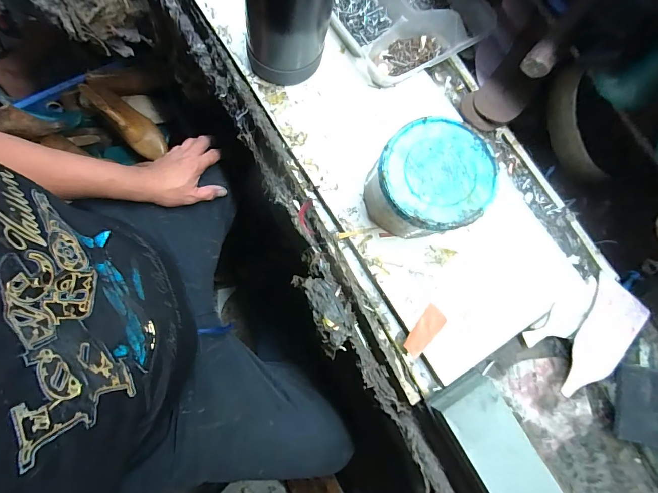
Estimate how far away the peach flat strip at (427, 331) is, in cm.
35.7
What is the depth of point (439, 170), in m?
0.31
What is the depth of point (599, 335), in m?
0.35
